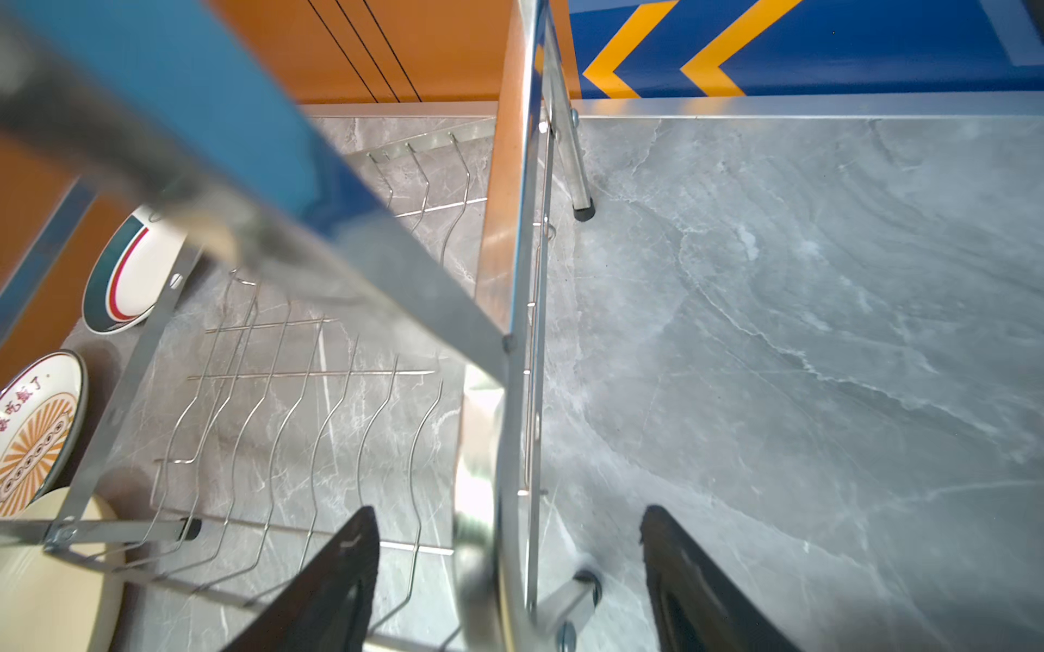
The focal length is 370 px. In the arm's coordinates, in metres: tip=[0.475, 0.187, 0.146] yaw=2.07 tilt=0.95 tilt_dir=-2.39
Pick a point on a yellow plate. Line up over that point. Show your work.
Yellow plate: at (74, 619)
Spot straight below the gripper: (505, 525)
Offset right in the picture ≈ -0.418 m
Offset up in the picture ≈ -0.074 m
Picture right, in the arm's axes = (cos(yaw), sin(yaw)) = (cos(2.07), sin(2.07)) = (-0.479, 0.878)
Picture up, in the arm's axes = (-sin(yaw), cos(yaw)) = (-0.878, -0.479)
Move = offset right × picture right + offset up × picture up = -0.418 × (-0.479, 0.878) + (-0.074) × (-0.878, -0.479) = (0.265, -0.332) m
New position = tip + move = (0.475, 0.187) + (0.265, -0.332) = (0.740, -0.145) m
Distance to move = √(0.265² + (-0.332)²) = 0.425 m
Lined up before moving (within 0.02 m)? 0.425 ≥ 0.02, so no
